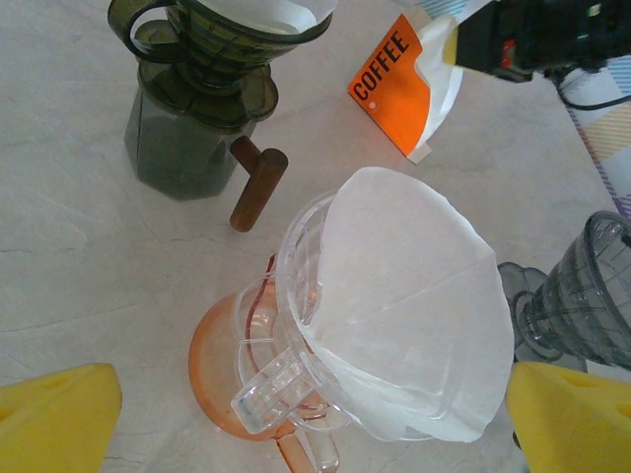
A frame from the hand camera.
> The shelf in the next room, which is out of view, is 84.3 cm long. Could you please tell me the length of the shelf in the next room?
84.3 cm
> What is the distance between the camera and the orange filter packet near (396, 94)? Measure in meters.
0.436
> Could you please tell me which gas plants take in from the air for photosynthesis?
Carbon dioxide
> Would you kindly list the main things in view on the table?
Coffee drippers, glass servers, paper filters, orange packet
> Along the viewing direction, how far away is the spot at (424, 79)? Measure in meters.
0.408
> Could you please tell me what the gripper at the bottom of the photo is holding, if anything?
The gripper's jaws are open and it does not appear to be holding anything.
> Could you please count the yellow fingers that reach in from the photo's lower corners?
There are two yellow fingers.
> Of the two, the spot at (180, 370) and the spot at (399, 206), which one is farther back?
spot at (180, 370)
